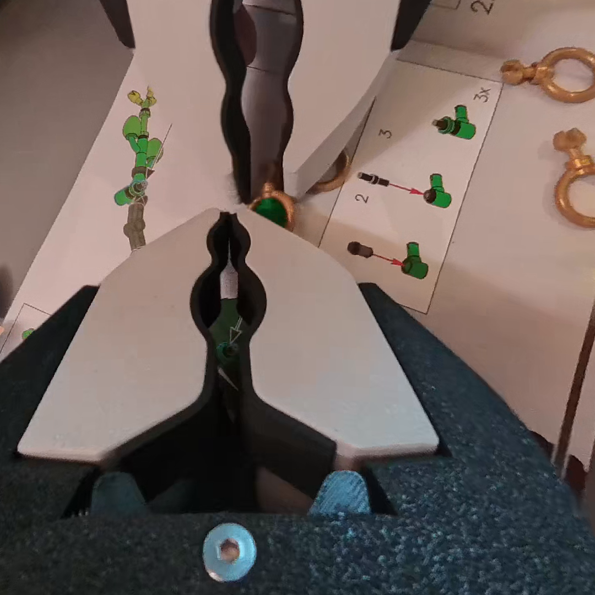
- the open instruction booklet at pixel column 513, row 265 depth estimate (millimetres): 142
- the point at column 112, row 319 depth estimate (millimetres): 83
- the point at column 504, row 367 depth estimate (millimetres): 139
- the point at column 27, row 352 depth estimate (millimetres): 75
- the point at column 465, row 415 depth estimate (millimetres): 76
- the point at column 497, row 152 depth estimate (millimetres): 147
